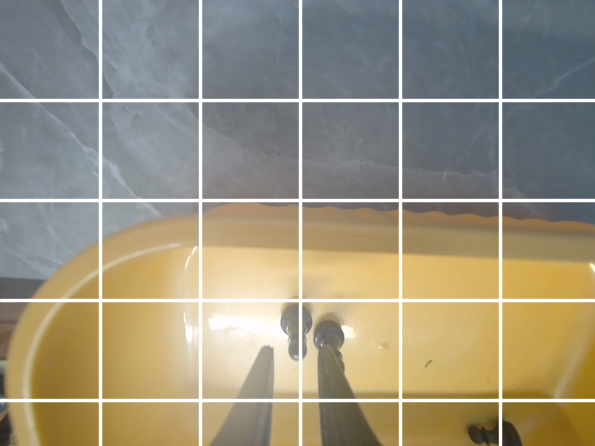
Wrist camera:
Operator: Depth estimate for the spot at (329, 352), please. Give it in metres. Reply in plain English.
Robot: The camera is 0.088 m from the spot at (329, 352).
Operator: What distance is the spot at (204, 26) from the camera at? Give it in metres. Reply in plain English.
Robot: It's about 0.095 m away.
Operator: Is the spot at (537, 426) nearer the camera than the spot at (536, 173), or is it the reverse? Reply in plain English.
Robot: The spot at (536, 173) is closest.
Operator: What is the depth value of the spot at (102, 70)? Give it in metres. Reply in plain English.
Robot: That's 0.097 m.
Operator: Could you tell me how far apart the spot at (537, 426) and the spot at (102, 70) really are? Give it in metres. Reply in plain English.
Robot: Around 0.280 m, point to point.
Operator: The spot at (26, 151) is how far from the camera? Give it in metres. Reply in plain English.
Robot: Roughly 0.104 m from the viewpoint.
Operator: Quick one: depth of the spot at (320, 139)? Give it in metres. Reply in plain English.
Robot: The camera is 0.109 m from the spot at (320, 139).
